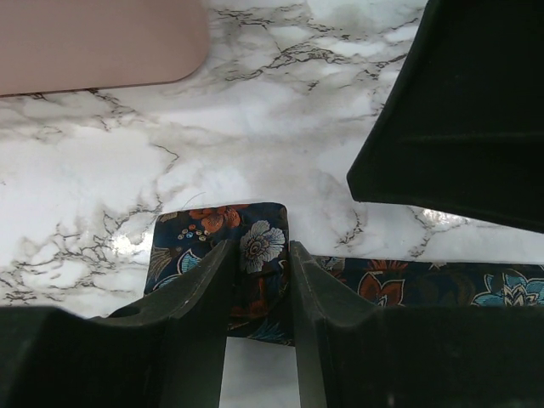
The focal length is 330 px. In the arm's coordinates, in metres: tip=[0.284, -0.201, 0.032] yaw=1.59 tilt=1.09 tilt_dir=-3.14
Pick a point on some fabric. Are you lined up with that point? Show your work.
Fabric: pixel (185, 235)
Going straight down, the gripper lands at: (260, 250)
Offset right in the picture ≈ -0.032 m
Offset up in the picture ≈ 0.007 m
Picture right, in the arm's axes = (cos(yaw), sin(yaw)) = (cos(1.59), sin(1.59)) = (-0.019, 1.000)
Picture up, in the arm's axes = (-sin(yaw), cos(yaw)) = (-1.000, -0.019)
Move = offset right × picture right + offset up × picture up = -0.032 × (-0.019, 1.000) + 0.007 × (-1.000, -0.019) = (-0.006, -0.032) m
New position = tip + move = (0.284, -0.201) + (-0.006, -0.032) = (0.278, -0.233) m
Distance to move = √((-0.006)² + (-0.032)²) = 0.033 m
Lined up (within 0.02 m)? 0.033 ≥ 0.02, so no
